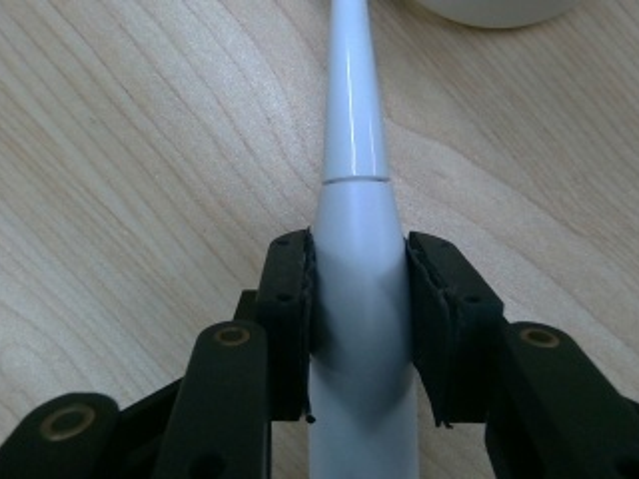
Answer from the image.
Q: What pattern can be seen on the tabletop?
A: It has a light wood-grain pattern with fine, curving lines.
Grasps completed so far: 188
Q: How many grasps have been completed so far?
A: 188 grasps
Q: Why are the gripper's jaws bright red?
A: They aren't red; they're black.
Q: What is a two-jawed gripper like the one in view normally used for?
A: It is used to grasp and hold objects.
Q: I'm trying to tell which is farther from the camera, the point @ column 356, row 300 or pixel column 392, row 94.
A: Between the point @ column 356, row 300 and pixel column 392, row 94, the more distant from the lens is pixel column 392, row 94.
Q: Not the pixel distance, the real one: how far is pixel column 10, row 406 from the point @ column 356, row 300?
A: Taking depth into account, pixel column 10, row 406 and the point @ column 356, row 300 are 10.0 cm apart.
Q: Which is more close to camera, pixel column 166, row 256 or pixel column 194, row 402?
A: Pixel column 166, row 256 and pixel column 194, row 402 differ in depth, and the closer of them is pixel column 194, row 402.
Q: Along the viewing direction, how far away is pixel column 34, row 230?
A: From where the picture was taken, pixel column 34, row 230 is about 11.8 cm away.
